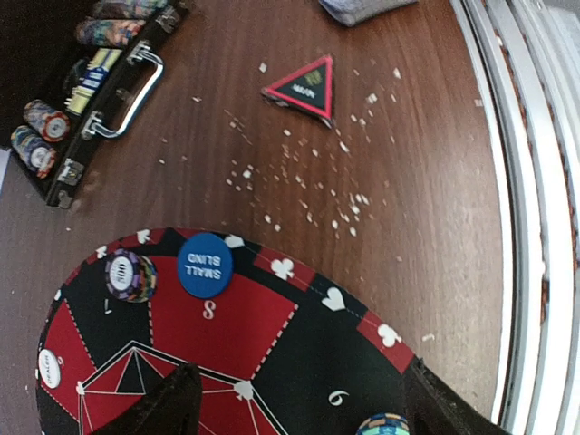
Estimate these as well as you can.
(1) Compare the depth of the surface at [53, 360] and the surface at [482, 244]. Which is farther?
Solution: the surface at [53, 360]
(2) Hey, which is nearer the camera, the surface at [245, 261] or the surface at [126, 207]?
Solution: the surface at [245, 261]
(3) Distance from the surface at [126, 207] to the surface at [262, 311]? No need to be exact.
Solution: around 166 millimeters
(4) How far is the surface at [340, 71] from where the picture was taken? No need to be exact.
Solution: around 228 millimeters
(5) Which of these two is further from the camera: the surface at [234, 105], the surface at [262, 311]?
Solution: the surface at [234, 105]
(6) Could you work out the distance between the surface at [53, 360] and the surface at [234, 105]? No need to be exact.
Solution: around 344 millimeters
(7) distance from the surface at [245, 261] to the surface at [482, 244]? No need to be exact.
Solution: around 164 millimeters
